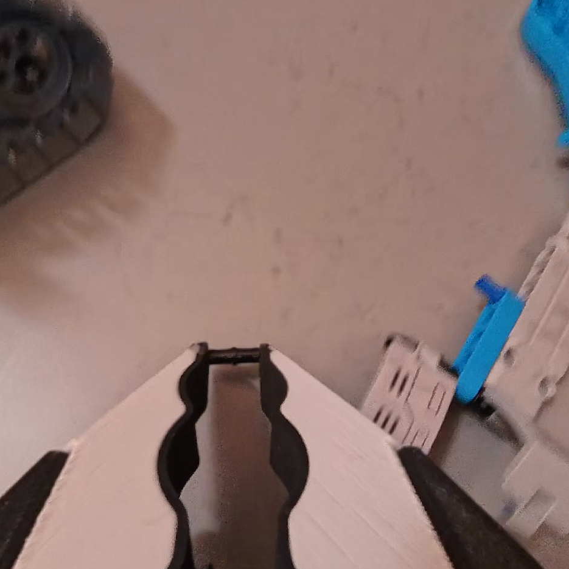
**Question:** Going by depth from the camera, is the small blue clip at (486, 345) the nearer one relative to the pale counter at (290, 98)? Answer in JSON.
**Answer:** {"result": true}

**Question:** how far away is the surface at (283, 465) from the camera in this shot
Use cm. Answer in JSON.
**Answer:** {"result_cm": 10.3}

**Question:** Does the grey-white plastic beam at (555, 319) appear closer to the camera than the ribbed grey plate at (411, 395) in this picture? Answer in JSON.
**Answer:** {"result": false}

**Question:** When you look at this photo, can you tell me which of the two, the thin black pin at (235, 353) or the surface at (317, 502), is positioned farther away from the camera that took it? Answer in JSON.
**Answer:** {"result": "thin black pin at (235, 353)"}

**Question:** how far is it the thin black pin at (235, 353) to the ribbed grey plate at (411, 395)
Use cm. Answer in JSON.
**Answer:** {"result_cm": 5.5}

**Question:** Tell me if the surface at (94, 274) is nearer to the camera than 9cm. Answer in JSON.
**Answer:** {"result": false}

